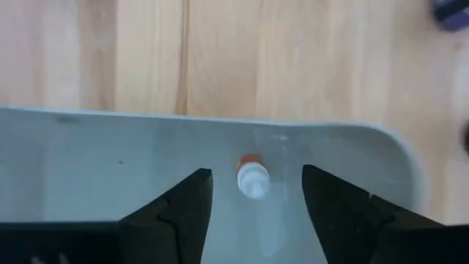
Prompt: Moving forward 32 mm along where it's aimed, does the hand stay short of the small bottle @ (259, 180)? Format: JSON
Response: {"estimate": false}

